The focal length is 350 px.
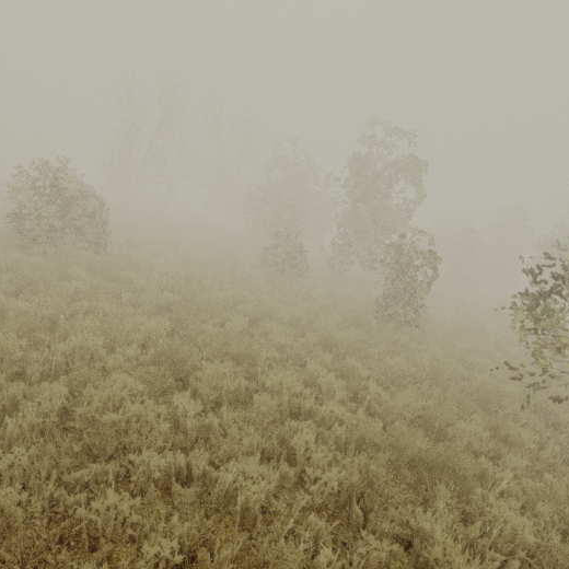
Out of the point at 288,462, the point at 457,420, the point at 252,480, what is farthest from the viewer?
the point at 457,420

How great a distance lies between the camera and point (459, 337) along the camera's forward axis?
11928 millimetres

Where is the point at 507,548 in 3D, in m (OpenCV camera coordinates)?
(2.49, 2.98, 4.01)

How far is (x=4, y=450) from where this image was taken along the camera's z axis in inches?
132

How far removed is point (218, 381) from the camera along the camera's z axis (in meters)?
5.40

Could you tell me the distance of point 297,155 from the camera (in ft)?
90.2

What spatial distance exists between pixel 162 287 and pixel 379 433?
682 centimetres

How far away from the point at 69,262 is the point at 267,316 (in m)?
5.57

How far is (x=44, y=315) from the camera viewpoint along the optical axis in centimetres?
638

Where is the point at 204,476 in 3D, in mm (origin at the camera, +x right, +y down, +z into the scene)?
(-910, 2170, 3815)

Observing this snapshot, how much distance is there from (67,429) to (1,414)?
29.5 inches

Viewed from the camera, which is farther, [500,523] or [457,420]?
[457,420]

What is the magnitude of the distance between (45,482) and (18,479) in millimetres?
248

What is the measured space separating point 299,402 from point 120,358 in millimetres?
2938

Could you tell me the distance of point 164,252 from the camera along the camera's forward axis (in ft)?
47.5

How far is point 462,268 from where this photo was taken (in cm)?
2714

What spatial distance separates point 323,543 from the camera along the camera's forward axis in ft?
10.9

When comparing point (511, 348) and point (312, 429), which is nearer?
point (312, 429)

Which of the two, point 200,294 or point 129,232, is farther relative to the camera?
point 129,232

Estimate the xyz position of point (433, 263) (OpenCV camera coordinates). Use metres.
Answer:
(4.55, -0.63, 11.13)

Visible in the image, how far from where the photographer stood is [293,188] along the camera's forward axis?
88.7 feet

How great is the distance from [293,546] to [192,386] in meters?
2.74

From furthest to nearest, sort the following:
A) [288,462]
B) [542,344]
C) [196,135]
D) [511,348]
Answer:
[196,135]
[511,348]
[542,344]
[288,462]
